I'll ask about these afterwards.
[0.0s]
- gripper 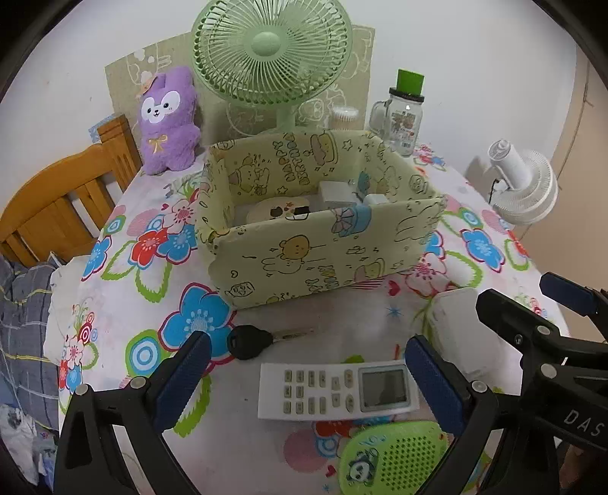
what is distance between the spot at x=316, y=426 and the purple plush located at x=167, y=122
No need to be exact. Best guess: 50 centimeters.
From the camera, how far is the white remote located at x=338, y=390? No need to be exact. Maybe 15 centimeters.
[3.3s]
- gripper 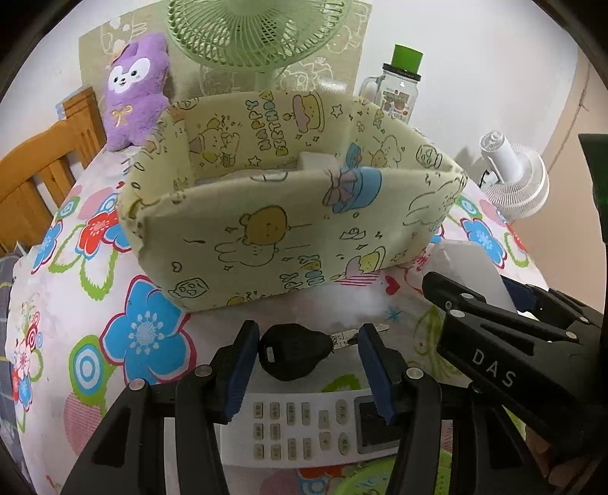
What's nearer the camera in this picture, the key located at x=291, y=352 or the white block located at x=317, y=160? Looks like the key.
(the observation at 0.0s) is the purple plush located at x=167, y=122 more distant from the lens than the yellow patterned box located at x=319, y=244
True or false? true
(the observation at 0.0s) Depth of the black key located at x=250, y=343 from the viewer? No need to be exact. Its depth is about 19 centimeters.
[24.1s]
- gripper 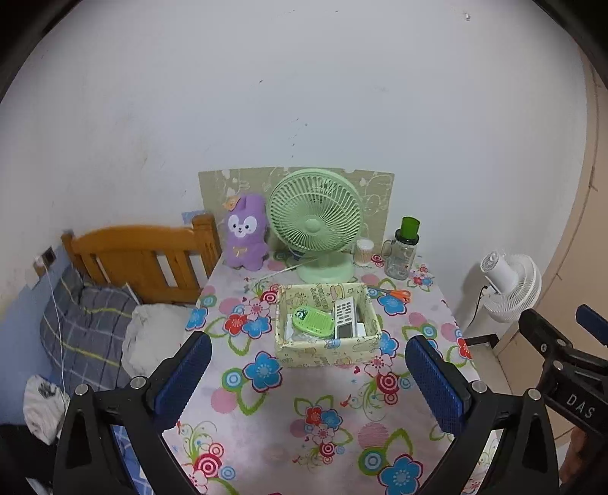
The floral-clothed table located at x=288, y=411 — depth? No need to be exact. About 38 centimeters from the camera.
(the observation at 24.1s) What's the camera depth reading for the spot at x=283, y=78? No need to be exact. Roughly 47 centimeters from the viewpoint.
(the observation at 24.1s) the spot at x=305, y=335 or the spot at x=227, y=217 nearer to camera the spot at x=305, y=335
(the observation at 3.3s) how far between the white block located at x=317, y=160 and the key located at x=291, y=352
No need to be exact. Around 18 centimeters, point to point.
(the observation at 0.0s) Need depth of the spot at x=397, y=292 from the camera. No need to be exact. Looks like 23 centimeters.
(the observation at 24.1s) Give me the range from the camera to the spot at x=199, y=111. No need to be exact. I'd say 52 centimeters.
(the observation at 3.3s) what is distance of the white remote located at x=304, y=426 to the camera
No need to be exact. Estimated at 10 centimeters.
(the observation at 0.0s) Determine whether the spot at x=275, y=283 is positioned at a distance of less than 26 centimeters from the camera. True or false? true
